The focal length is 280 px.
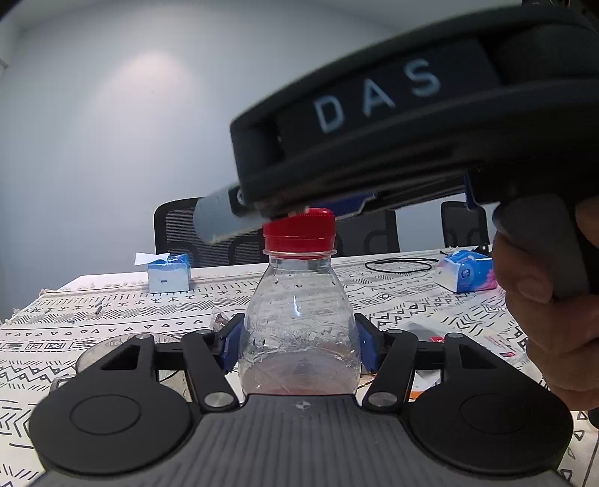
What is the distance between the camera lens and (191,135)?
1.49m

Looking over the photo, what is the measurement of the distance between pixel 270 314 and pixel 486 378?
0.08 metres

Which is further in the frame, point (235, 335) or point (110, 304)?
point (110, 304)

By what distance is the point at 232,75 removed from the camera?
1512 mm

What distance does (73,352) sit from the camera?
0.28 m

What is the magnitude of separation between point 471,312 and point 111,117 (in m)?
1.99

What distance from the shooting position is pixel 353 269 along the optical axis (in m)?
0.83

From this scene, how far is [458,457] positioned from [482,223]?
1.80 m

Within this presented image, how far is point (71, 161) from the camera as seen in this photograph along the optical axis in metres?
1.22

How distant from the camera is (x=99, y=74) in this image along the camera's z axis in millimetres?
1192

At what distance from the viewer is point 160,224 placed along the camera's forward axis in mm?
937

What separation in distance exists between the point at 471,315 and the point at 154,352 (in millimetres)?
478

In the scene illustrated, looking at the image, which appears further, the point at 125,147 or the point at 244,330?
the point at 125,147

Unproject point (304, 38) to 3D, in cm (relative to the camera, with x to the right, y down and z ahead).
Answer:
(2.3, -163.9, 161.5)

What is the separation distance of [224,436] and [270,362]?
0.192ft

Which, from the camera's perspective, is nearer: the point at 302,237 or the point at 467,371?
the point at 467,371

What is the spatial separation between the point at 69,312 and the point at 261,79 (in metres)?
1.75

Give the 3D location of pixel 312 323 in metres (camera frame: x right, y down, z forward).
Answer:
(0.004, 0.026, 0.108)

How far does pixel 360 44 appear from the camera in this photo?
68.81 inches

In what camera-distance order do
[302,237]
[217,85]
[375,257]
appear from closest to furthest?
1. [302,237]
2. [375,257]
3. [217,85]

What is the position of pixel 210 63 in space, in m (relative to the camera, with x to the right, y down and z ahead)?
(-0.604, -1.286, 1.456)

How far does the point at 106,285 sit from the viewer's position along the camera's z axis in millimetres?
633

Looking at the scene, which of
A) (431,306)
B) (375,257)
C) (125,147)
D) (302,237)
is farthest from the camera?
(125,147)
